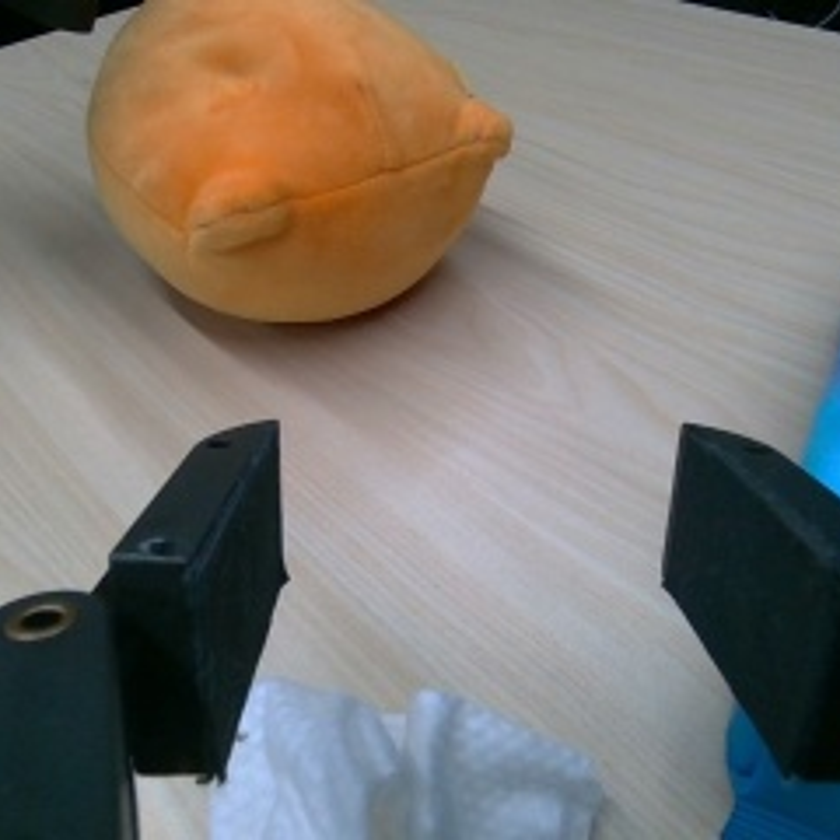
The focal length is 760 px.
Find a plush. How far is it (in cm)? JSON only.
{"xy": [295, 145], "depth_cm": 22.0}
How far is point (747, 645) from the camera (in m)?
0.081
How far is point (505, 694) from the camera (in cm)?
17.6
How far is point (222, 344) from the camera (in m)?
0.279
